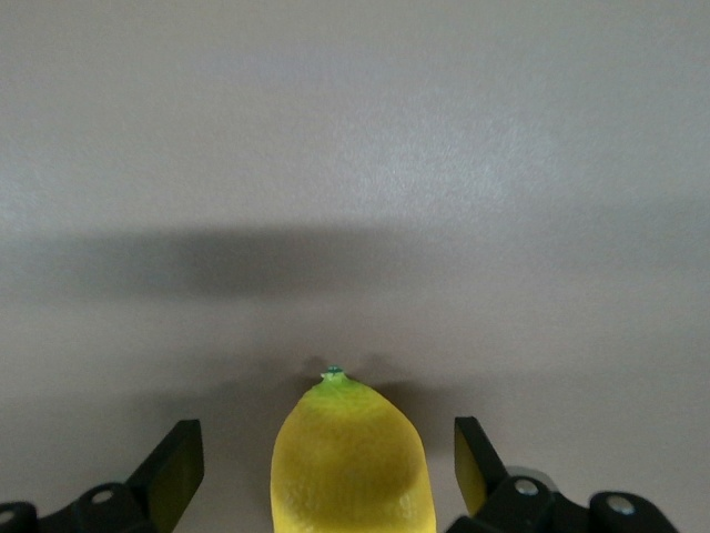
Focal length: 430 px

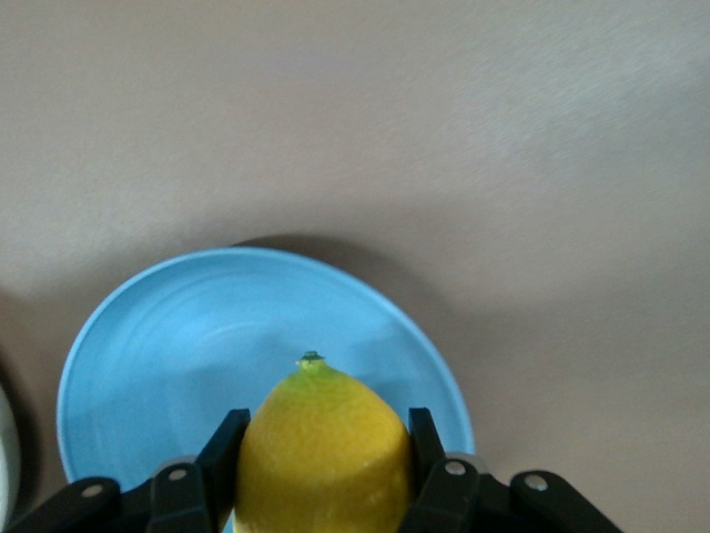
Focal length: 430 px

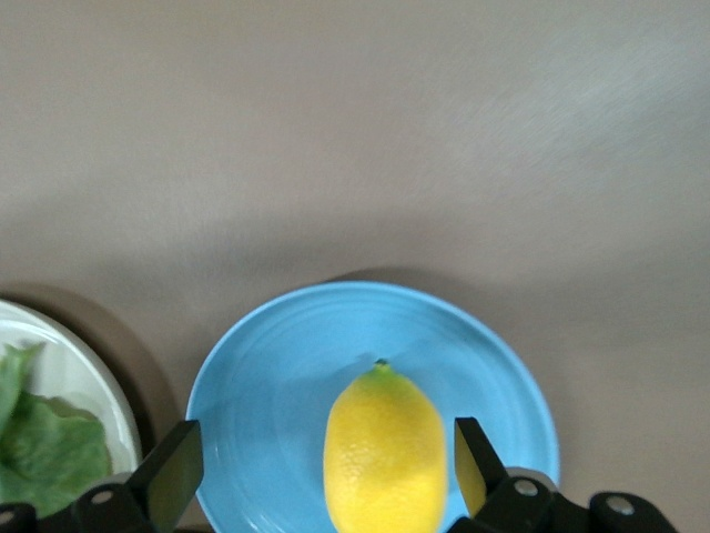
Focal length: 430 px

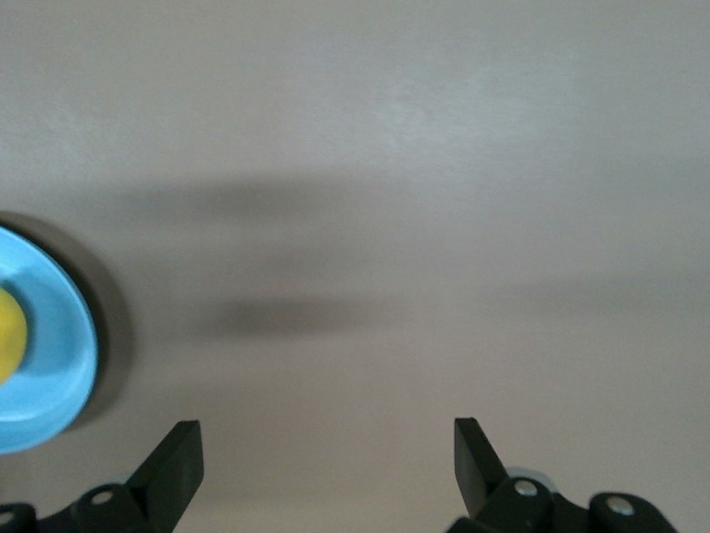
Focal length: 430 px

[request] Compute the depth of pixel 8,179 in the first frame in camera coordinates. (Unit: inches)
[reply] 6.8 in
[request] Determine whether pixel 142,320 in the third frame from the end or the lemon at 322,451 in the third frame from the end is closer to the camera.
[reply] the lemon at 322,451 in the third frame from the end
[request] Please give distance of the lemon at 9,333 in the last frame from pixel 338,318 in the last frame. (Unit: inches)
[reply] 10.0 in
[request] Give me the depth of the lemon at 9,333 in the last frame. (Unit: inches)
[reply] 12.9 in
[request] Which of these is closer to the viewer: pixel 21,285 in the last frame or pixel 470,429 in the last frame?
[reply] pixel 470,429 in the last frame
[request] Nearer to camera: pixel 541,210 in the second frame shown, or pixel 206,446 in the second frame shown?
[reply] pixel 206,446 in the second frame shown
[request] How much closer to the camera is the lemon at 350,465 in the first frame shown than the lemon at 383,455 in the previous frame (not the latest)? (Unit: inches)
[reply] 1.9 in
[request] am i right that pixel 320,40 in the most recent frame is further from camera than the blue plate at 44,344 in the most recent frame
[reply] nope
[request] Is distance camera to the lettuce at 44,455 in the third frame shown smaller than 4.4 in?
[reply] nope
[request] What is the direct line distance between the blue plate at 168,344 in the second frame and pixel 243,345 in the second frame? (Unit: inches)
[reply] 1.5 in
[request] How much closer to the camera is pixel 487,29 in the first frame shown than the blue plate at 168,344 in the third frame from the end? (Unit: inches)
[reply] 2.0 in
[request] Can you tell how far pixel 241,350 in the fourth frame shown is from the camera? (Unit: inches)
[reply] 14.3 in
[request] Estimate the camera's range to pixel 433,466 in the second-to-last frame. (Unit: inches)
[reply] 7.4 in
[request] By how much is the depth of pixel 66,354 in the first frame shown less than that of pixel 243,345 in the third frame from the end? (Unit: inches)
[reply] 1.3 in
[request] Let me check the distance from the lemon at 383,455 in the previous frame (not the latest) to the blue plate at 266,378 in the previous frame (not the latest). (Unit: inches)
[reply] 3.6 in
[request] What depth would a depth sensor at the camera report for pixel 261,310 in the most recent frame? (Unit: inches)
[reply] 13.9 in
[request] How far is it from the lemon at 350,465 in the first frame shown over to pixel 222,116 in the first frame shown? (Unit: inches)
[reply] 5.4 in
